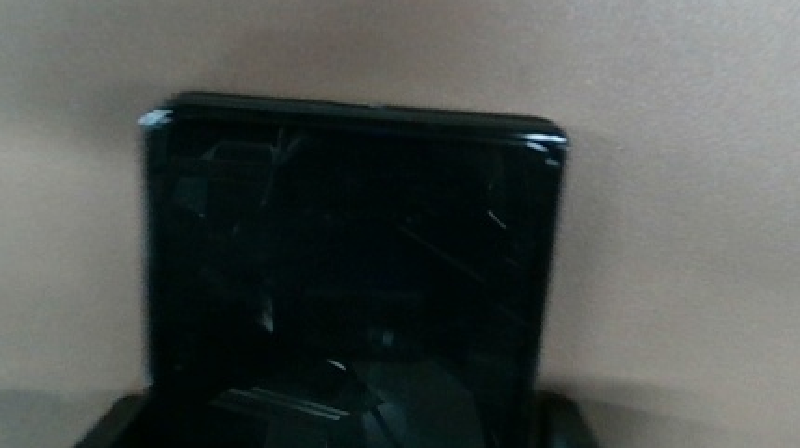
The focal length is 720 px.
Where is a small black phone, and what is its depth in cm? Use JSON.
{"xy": [346, 257], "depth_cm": 12.2}
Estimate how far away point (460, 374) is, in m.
0.13
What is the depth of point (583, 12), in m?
0.12
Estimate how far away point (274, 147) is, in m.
0.12
